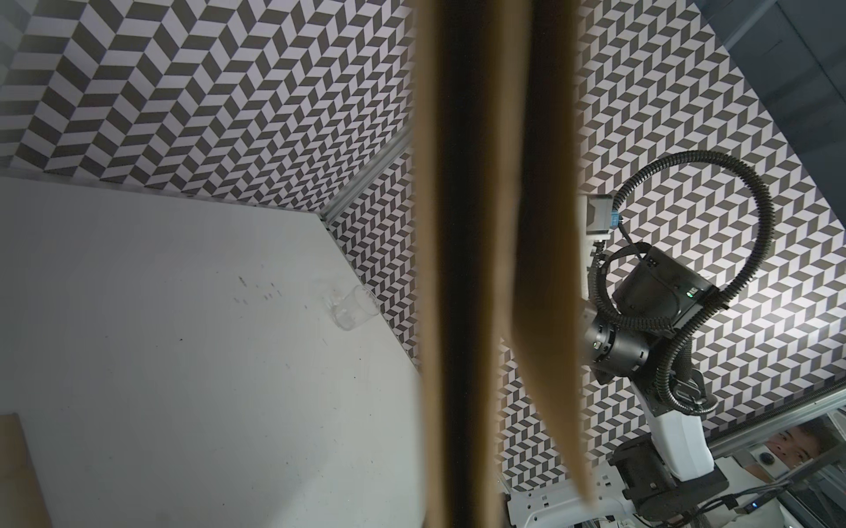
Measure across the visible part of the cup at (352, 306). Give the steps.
Real size ~ 6.6 cm
Endpoints: (345, 296), (364, 322)
Size in the image = sqrt((364 - 345)**2 + (322 - 296)**2) = 32 px
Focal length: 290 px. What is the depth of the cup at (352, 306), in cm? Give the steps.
Distance from the camera = focal length * real size / size in the image = 290 * 6.6 / 32 = 59.8 cm
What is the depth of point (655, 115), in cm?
61.8
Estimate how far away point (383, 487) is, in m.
0.52
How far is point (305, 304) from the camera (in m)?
0.60
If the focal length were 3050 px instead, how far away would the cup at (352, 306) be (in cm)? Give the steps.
Distance from the camera = focal length * real size / size in the image = 3050 * 6.6 / 32 = 629.1 cm
